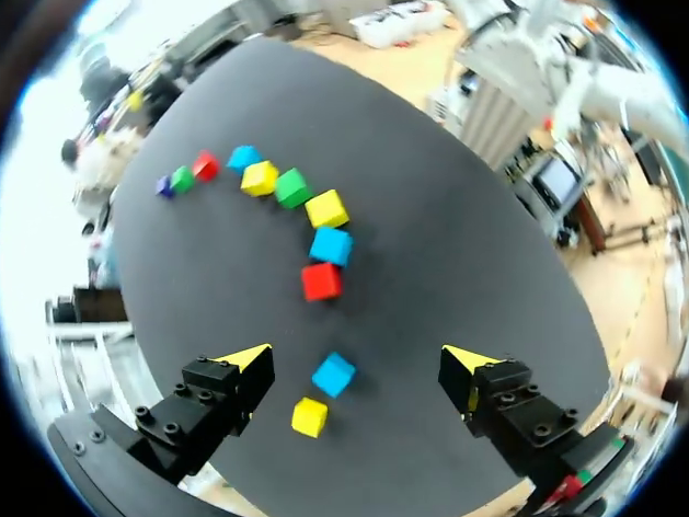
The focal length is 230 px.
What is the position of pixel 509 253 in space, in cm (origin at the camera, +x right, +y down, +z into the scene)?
(18.2, -0.7, 20.7)

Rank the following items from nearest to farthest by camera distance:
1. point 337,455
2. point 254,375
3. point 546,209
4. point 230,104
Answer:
point 254,375 < point 337,455 < point 230,104 < point 546,209

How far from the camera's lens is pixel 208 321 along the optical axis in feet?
0.93

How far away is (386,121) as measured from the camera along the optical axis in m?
0.26

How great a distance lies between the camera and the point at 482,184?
0.22m

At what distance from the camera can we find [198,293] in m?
0.29

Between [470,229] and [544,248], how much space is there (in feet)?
0.34

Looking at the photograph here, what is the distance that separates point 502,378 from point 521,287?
20.0 centimetres

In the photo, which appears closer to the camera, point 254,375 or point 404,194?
point 254,375

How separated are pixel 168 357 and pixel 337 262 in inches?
14.67

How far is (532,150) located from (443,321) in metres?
1.08

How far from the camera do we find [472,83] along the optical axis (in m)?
0.66

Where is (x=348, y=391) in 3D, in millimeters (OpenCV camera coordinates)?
(3, 150, 230)

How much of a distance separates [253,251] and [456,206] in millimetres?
248

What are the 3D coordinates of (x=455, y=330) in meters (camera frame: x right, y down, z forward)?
(0.115, 0.075, 0.212)

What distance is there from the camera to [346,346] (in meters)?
0.24

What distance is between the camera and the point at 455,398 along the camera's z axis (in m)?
0.08

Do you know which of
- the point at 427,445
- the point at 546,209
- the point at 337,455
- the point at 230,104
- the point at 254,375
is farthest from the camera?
the point at 546,209

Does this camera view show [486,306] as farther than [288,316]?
No

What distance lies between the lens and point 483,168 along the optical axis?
22.5cm

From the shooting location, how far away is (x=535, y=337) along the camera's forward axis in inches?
7.29

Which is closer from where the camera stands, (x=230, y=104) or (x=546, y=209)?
(x=230, y=104)

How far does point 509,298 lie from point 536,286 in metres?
0.04
